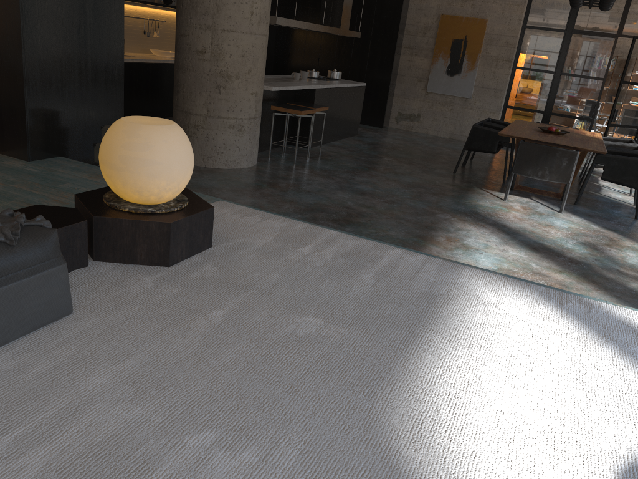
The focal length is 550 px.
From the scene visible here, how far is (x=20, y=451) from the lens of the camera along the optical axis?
148cm

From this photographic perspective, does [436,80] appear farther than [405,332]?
Yes

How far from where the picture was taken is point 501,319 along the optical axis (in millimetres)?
2634

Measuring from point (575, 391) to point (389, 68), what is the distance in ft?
32.9

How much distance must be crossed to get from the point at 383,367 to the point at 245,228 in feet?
5.07

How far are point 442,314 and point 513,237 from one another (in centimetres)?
318

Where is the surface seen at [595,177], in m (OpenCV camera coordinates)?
(4.67, -1.04, 9.31)

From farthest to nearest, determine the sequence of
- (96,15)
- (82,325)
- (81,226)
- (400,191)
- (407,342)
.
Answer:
1. (400,191)
2. (96,15)
3. (81,226)
4. (407,342)
5. (82,325)

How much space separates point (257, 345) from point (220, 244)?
3.47 ft

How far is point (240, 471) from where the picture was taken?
1.52 m

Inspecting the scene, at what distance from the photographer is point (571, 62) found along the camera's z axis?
1048 cm

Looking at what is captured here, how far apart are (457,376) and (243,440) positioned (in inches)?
34.9

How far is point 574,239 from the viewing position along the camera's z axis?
5663mm

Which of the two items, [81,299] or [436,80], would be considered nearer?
[81,299]

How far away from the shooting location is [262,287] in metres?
2.60

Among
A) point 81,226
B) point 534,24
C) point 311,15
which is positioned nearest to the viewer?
point 81,226

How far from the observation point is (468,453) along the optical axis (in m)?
1.70

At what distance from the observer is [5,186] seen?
11.7 ft

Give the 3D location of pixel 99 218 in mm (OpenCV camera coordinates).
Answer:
(-1023, -98, 2582)

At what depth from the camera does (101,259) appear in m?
2.65

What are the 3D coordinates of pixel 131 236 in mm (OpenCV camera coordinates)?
(-893, -13, 2627)

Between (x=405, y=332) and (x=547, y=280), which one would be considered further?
(x=547, y=280)

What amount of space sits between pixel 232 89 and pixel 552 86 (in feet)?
23.4
